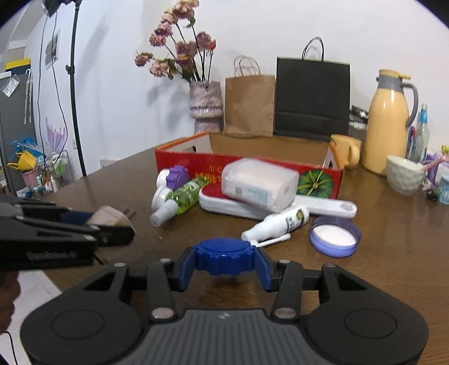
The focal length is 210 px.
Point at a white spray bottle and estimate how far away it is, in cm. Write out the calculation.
Position in the image: (278, 222)
Edge pixels: (271, 214), (281, 241)
Apparent size = √((281 - 271)² + (241 - 214)²) = 29 px
True size ≈ 3.4 cm
Depth = focal length × true size / apparent size = 210 × 3.4 / 29 = 24.6 cm
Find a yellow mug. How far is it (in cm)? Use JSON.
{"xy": [345, 150], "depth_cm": 48.8}
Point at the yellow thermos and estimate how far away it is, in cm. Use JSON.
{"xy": [389, 126], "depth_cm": 40.6}
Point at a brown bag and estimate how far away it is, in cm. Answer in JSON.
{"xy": [250, 104], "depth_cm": 70.8}
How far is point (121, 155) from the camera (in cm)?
118.1
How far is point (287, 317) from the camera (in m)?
0.05
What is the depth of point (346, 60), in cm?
53.7
